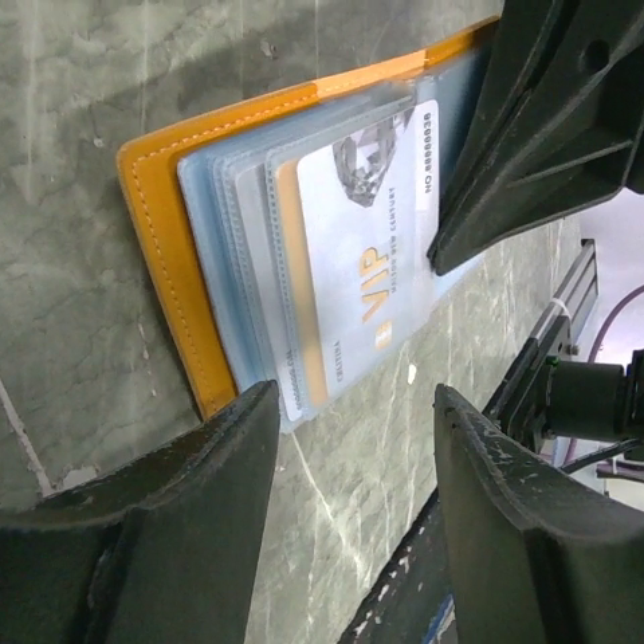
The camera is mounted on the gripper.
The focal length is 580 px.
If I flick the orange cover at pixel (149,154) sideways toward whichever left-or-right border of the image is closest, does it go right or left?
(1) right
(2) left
(2)
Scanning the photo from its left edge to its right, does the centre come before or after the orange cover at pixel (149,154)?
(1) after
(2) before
(1)
